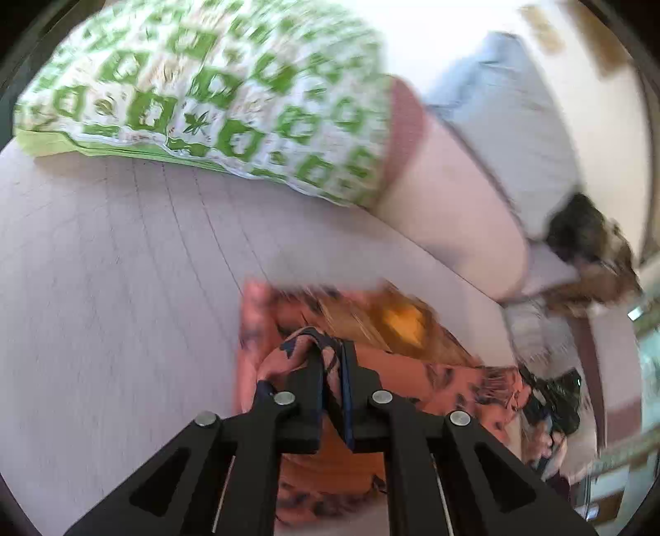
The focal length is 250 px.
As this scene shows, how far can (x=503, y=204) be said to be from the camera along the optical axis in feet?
1.86

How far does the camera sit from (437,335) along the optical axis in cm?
38.5

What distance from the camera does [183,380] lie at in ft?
0.55

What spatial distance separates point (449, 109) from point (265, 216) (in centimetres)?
52.2

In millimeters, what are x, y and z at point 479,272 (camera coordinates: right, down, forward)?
(436, -31, 641)

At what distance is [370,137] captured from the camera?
10.44 inches

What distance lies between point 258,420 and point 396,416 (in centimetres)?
4.1

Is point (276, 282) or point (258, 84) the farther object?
point (276, 282)

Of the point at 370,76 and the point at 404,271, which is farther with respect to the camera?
the point at 404,271

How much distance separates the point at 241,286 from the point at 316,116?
0.19 metres

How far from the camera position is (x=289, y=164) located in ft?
0.83

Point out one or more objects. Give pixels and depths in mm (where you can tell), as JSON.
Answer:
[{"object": "orange floral garment", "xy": [412, 371]}, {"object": "green-and-white patterned pillow", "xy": [214, 90], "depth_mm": 160}, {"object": "quilted grey bed cover", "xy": [123, 288], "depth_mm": 163}]

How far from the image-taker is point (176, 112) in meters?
0.15

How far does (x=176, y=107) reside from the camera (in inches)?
5.94

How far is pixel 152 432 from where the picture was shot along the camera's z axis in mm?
132

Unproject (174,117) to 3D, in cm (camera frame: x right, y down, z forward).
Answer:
(-13.7, -14.7, 15.7)

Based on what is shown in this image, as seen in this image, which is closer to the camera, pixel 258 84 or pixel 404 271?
pixel 258 84

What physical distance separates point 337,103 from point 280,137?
0.08 m
